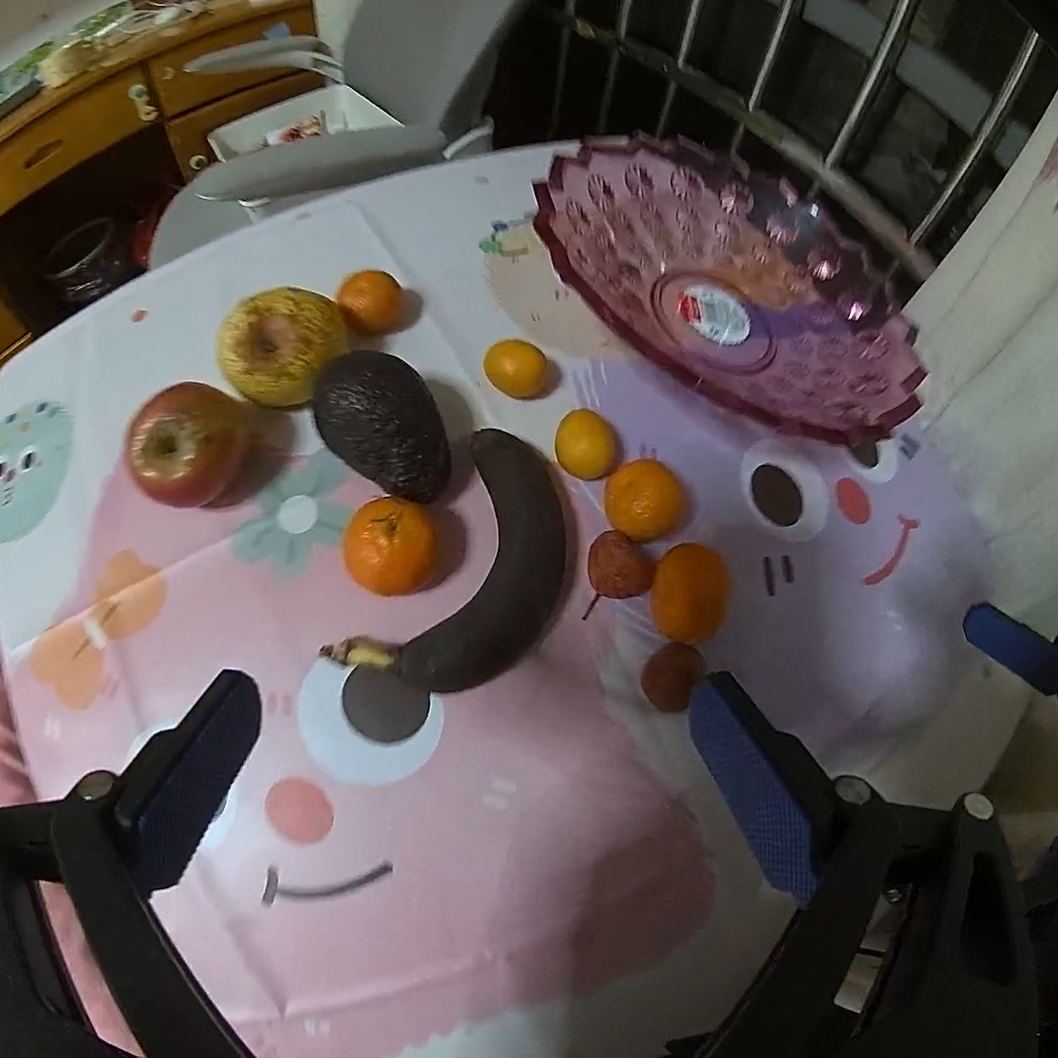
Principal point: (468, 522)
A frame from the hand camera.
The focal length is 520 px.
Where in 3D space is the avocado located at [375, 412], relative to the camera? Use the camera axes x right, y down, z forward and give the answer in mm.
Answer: (-41, -52, 223)
